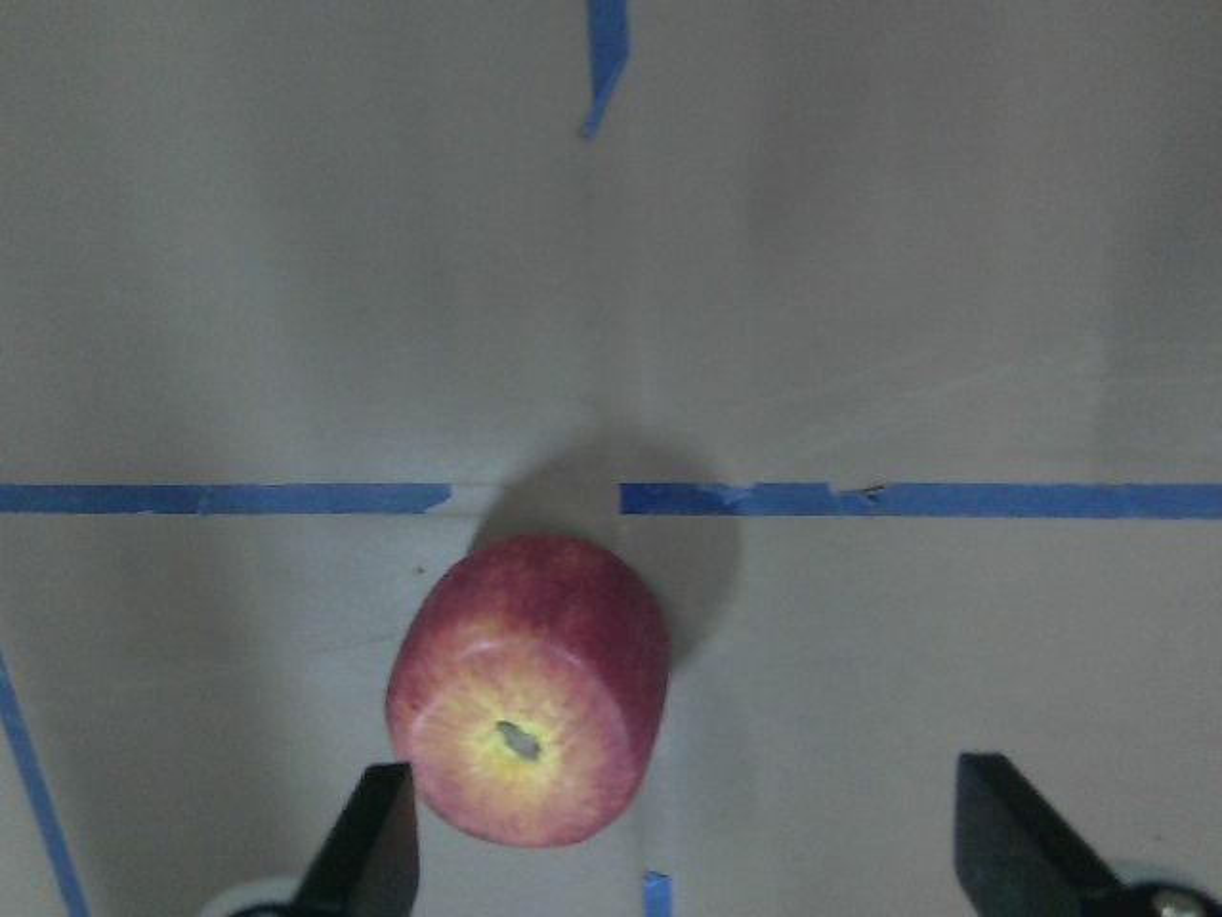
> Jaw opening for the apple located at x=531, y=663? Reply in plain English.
6.7 cm, roughly.
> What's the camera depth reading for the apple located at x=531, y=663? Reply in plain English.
Depth: 21.3 cm.
